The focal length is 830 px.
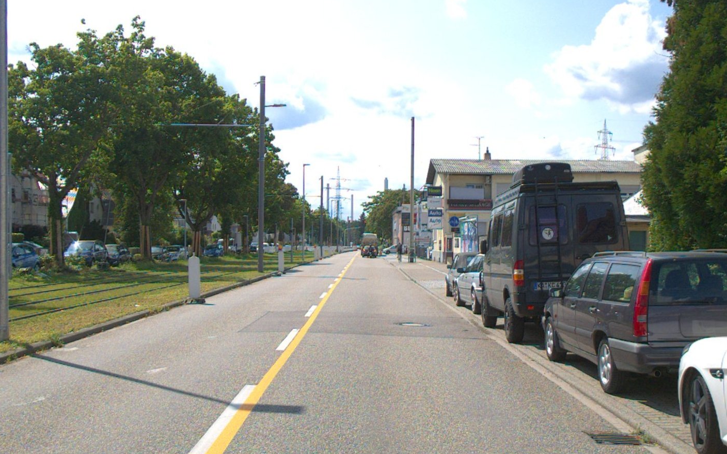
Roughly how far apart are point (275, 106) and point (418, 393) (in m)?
37.6

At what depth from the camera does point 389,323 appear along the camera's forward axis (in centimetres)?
1625

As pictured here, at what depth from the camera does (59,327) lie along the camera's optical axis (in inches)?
567

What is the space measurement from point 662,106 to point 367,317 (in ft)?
35.7

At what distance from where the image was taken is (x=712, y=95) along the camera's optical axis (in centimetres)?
2180

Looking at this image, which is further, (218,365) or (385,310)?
(385,310)

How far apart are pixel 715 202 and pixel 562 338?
10.9 meters

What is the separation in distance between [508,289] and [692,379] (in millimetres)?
7888

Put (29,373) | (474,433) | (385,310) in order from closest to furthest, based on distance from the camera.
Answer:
(474,433) → (29,373) → (385,310)

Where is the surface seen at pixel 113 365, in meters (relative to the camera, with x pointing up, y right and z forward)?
(-1.62, -3.06, 10.22)

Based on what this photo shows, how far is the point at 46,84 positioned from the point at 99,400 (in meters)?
33.3

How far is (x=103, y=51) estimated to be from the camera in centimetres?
4063

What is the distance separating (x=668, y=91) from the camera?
75.3 feet

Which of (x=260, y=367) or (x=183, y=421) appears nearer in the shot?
(x=183, y=421)

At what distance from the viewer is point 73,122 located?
126ft

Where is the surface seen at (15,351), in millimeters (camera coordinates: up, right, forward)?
(-1605, -4706, 11312)

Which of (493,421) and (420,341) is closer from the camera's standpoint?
(493,421)

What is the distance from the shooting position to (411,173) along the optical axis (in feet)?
243

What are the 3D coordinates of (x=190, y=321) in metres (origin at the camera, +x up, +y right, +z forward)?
(-1.74, -3.33, 16.09)

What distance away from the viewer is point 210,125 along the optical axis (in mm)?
54423

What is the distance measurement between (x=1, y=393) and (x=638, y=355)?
20.5 feet

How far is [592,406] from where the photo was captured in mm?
8156

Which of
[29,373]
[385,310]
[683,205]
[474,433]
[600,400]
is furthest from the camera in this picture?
[683,205]
